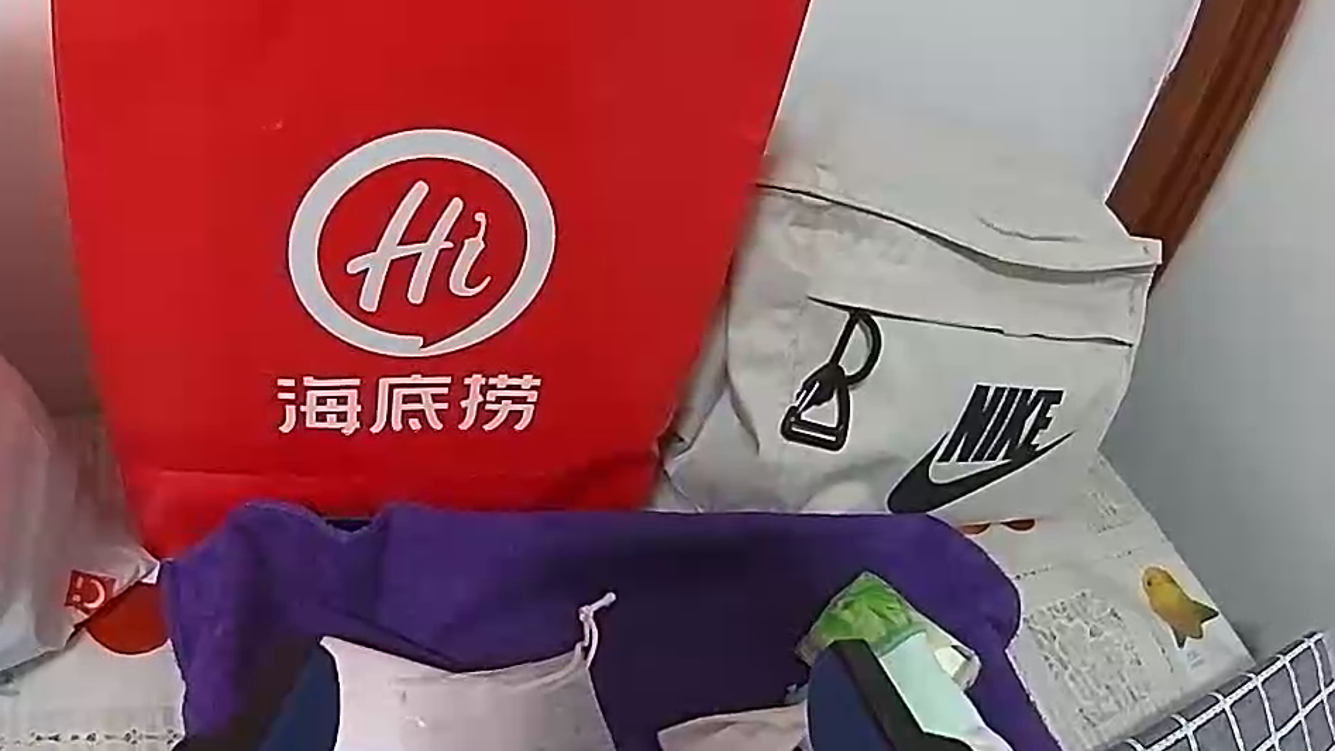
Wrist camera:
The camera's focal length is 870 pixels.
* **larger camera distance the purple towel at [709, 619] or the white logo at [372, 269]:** purple towel
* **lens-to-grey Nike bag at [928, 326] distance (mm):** 380
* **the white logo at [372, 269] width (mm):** 86
